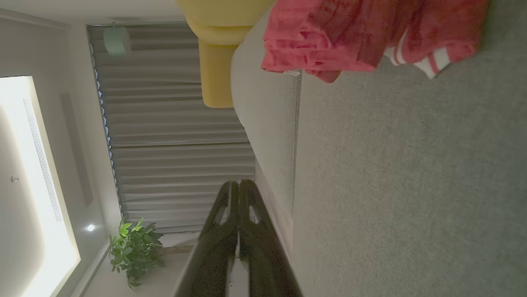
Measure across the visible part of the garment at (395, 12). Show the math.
True size ≈ 11.4 cm
Edges: (271, 12), (485, 12)
Apparent size = 485 - 271 = 214 px
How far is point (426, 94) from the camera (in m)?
0.148
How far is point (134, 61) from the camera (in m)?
3.487
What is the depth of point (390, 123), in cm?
17.9
